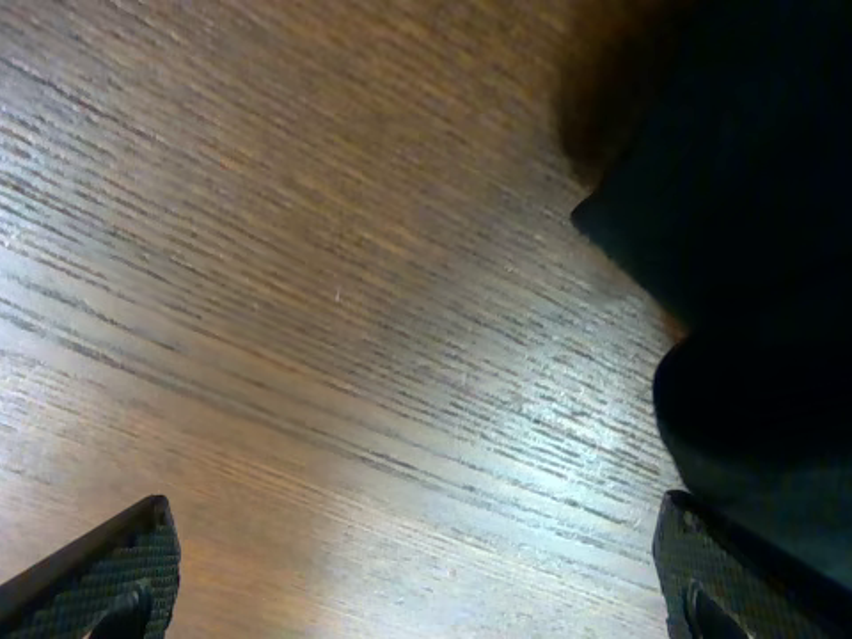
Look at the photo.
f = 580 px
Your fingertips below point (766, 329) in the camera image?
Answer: Yes.
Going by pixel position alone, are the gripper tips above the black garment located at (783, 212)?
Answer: No.
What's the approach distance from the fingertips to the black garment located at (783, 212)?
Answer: Approximately 9 mm.
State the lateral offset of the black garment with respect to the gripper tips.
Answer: 53 mm right.
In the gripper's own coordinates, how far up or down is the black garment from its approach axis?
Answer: 50 mm up.
